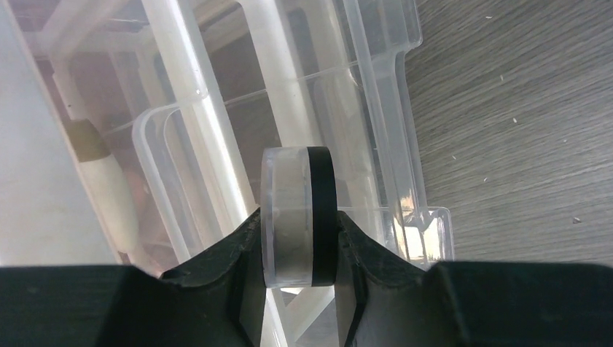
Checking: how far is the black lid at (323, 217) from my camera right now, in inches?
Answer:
That's 4.7 inches.
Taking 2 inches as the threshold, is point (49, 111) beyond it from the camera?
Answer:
Yes.
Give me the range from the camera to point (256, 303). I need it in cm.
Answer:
Maybe 10.9 centimetres.
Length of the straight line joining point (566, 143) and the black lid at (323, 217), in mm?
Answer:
Approximately 160 millimetres.
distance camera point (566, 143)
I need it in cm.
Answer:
Depth: 18.0 centimetres.
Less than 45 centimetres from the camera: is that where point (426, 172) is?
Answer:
Yes.
